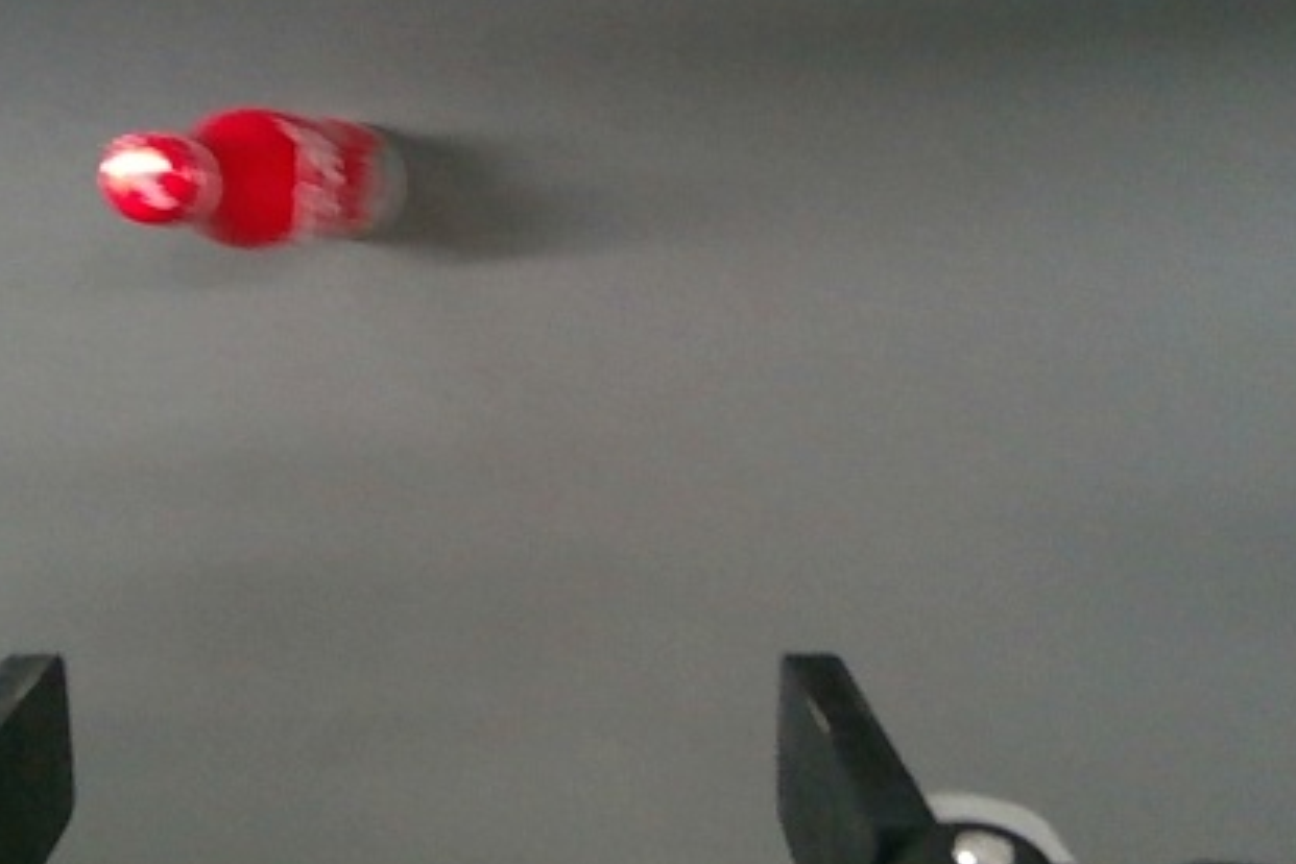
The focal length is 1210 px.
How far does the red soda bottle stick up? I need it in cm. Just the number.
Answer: 18.3
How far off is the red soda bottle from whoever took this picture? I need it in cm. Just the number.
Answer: 40.1
